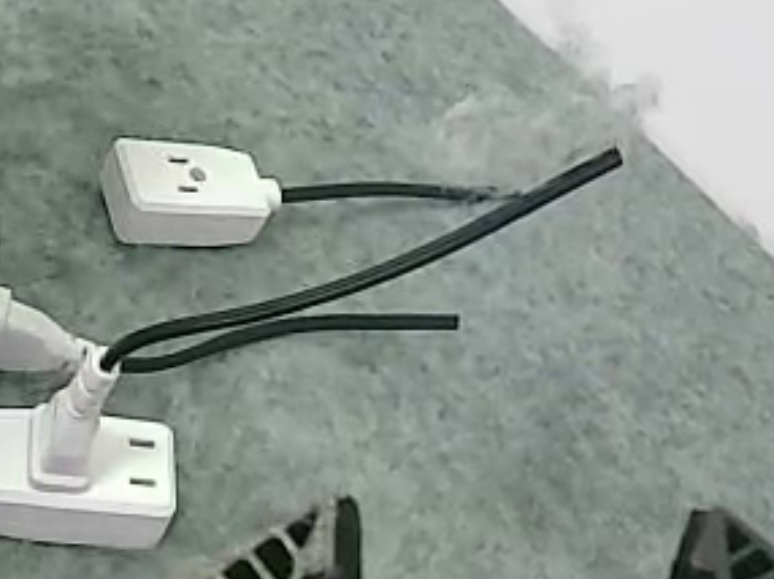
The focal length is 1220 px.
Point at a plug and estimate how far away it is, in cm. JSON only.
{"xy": [171, 193], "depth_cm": 38.1}
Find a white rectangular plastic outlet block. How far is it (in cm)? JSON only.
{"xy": [123, 510], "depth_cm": 30.6}
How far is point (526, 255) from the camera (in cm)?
49.0
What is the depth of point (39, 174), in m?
0.386
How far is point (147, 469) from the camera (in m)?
0.315
